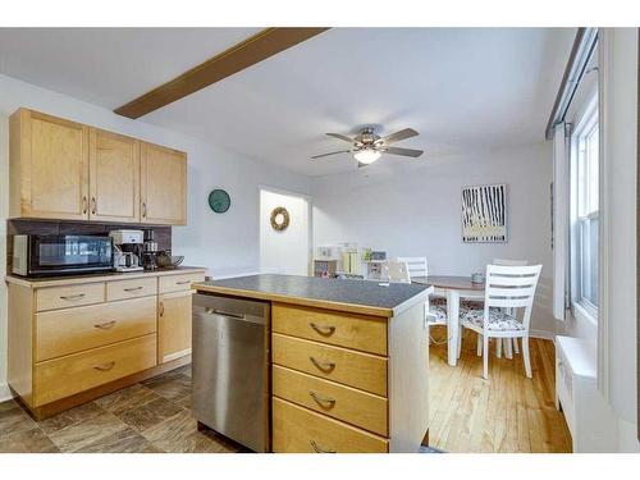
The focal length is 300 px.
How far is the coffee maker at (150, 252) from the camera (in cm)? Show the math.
Edge pixels: (150, 229), (148, 270)
Physical size ≈ 38.3 cm
Size in pixels = sqrt((150 - 148)^2 + (270 - 229)^2) = 41 px
Distance from the camera = focal length * physical size / size in pixels = 300 * 38.3 / 41 = 280.2 cm
